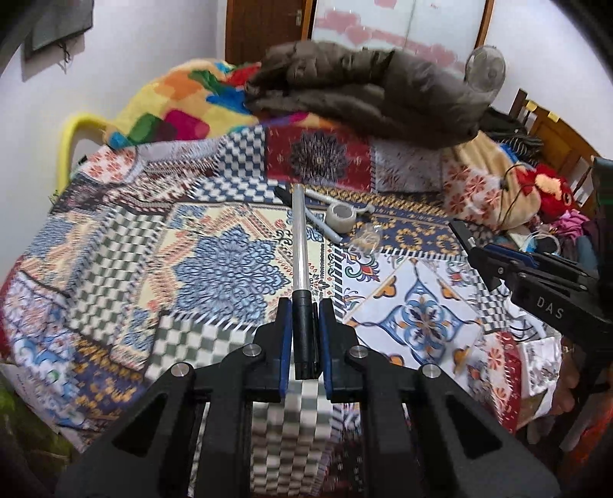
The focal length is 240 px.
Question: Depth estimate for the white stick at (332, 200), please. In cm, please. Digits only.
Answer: 33.3

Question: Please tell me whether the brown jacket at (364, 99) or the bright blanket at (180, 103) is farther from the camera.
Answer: bright blanket

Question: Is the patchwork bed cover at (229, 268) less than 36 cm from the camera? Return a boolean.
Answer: true

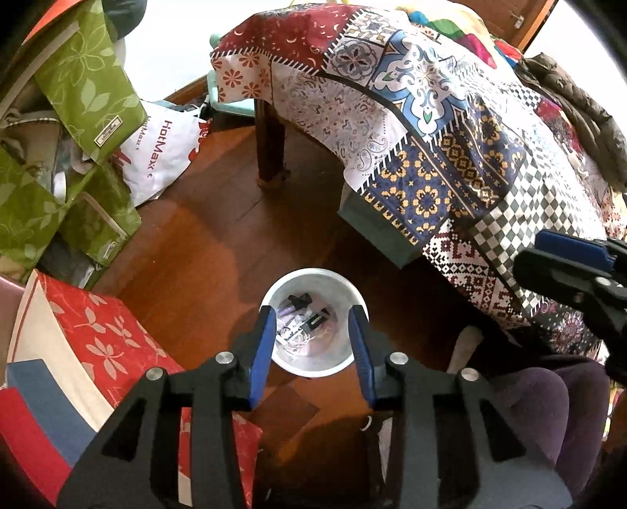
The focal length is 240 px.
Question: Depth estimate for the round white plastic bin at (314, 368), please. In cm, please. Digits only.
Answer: 38.9

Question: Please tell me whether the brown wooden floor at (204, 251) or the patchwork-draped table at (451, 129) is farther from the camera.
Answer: brown wooden floor

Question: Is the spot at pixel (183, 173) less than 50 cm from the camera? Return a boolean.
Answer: false

